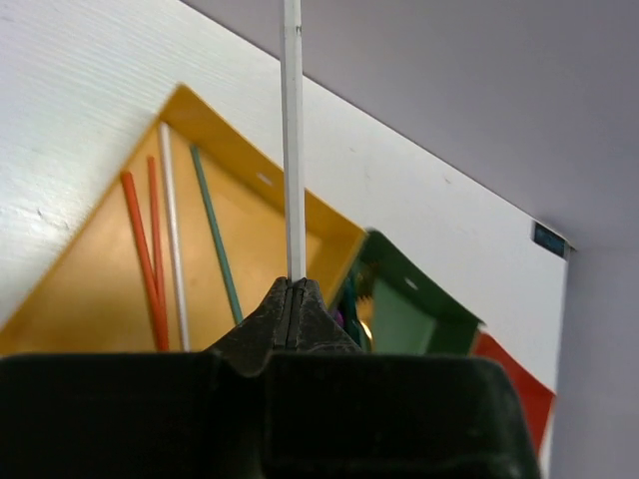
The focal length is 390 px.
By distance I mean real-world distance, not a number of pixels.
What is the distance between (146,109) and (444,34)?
0.784 feet

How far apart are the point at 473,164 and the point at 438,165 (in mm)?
44

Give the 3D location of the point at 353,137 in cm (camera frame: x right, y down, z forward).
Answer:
(4.4, -11.2, 41.4)

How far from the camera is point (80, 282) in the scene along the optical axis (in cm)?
27.1

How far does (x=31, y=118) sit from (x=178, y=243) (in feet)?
0.422

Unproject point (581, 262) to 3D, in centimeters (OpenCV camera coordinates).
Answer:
(48.0, 3.5, 69.0)

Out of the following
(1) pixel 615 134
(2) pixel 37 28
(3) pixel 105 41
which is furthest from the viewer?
(1) pixel 615 134

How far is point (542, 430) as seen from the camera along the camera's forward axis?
19.17 inches

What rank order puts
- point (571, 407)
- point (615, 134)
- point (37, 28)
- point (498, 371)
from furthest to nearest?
point (571, 407) > point (615, 134) > point (37, 28) > point (498, 371)

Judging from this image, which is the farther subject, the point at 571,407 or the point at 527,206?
the point at 571,407

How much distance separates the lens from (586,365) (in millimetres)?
637

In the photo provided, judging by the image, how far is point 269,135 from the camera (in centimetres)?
35.9

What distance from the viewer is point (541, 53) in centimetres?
29.9

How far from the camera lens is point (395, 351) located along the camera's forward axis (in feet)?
1.408

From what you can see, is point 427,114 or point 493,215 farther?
point 493,215

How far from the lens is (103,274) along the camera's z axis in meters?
0.279

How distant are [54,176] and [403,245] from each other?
1.105ft

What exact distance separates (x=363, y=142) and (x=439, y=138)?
9.4 cm

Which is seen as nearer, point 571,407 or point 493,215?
point 493,215

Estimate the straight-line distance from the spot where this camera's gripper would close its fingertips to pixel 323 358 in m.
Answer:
0.115

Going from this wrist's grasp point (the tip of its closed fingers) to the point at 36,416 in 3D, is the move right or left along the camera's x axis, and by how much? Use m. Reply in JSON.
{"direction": "left", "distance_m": 0.017}

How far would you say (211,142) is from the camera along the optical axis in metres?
0.303

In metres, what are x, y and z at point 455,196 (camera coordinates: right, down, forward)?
(0.184, -0.061, 0.501)

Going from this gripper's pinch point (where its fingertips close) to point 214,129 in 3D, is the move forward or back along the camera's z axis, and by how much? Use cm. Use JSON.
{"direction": "forward", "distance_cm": 13.4}

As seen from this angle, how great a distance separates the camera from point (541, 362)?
0.592 m

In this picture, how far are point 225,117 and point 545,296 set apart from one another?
55.2 cm

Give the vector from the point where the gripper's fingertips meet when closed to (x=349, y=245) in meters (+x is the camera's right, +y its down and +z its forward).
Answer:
(0.038, -0.014, 0.188)
